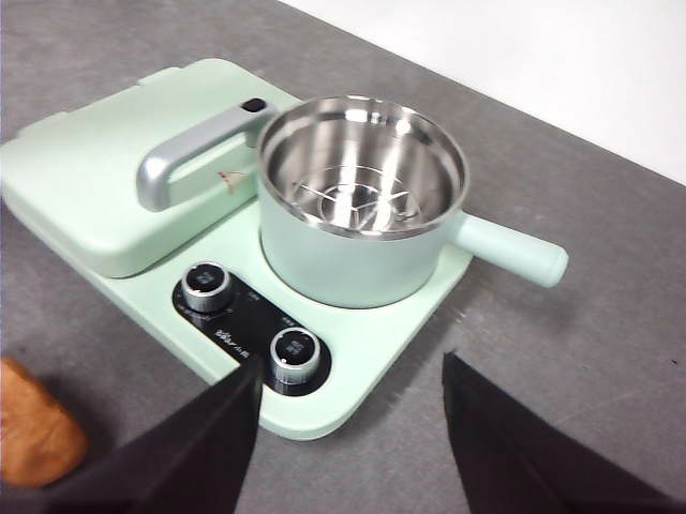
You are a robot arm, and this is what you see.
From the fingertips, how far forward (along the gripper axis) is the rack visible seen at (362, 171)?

30.1 cm.

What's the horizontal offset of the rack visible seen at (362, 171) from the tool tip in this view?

Right by 0.9 cm.

